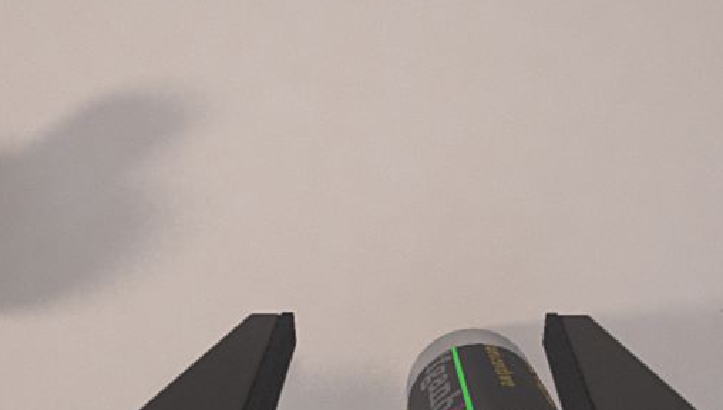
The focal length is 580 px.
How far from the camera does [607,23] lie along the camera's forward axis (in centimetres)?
17.7

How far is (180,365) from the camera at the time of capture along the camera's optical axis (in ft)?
0.65

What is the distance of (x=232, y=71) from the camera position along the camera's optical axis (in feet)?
0.61

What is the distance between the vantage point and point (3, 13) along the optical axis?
0.621ft

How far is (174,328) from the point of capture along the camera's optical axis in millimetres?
196

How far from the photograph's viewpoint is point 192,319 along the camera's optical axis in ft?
0.64

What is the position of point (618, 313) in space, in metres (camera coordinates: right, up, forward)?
(0.085, -0.036, 0.186)

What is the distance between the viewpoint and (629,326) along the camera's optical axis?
0.19m

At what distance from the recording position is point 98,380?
0.653 feet

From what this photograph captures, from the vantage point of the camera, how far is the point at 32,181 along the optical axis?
0.19m

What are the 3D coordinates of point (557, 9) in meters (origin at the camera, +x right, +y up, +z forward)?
(0.062, 0.062, 0.178)
